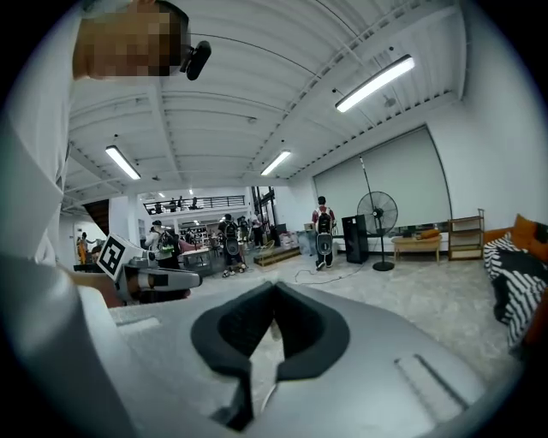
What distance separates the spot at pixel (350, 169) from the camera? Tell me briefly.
About 10.5 feet from the camera.
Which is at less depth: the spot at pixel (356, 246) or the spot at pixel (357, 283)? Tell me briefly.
the spot at pixel (357, 283)
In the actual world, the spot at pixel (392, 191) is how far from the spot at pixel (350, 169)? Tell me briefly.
Around 4.2 feet, point to point.
